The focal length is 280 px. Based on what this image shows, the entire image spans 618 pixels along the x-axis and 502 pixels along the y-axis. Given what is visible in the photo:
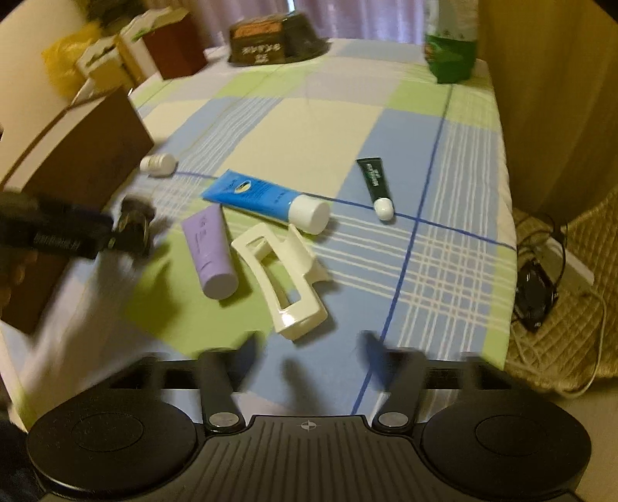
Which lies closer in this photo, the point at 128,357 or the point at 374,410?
the point at 374,410

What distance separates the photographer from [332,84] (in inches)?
14.52

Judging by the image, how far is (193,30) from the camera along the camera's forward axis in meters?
0.435

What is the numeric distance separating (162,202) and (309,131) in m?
0.192

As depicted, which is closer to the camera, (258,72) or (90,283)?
(90,283)

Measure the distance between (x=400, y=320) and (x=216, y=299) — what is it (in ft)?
0.455

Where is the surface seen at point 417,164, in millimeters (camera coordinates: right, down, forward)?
(112, -104, 266)

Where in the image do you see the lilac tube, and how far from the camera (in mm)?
(210,251), 219 mm

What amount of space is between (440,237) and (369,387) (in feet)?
0.440

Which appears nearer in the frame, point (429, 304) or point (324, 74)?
point (429, 304)

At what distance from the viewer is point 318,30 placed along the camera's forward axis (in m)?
1.127

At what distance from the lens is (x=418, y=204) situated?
9.54 inches

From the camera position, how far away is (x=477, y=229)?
220mm

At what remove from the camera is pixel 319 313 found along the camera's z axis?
0.185 metres

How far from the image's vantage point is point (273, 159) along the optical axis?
0.989 ft

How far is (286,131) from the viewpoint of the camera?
0.324 meters

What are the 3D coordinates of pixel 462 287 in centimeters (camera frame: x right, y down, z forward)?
(11.9, 1.6, 19.9)

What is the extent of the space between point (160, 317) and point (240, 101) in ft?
1.112
